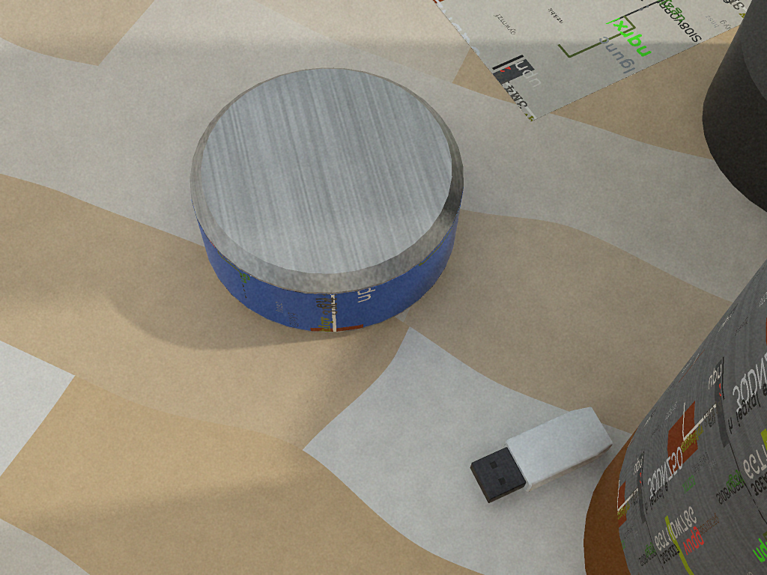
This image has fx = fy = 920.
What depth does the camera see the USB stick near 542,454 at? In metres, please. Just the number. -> 0.270
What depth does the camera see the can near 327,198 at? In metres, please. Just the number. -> 0.278
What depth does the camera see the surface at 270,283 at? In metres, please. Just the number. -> 0.269
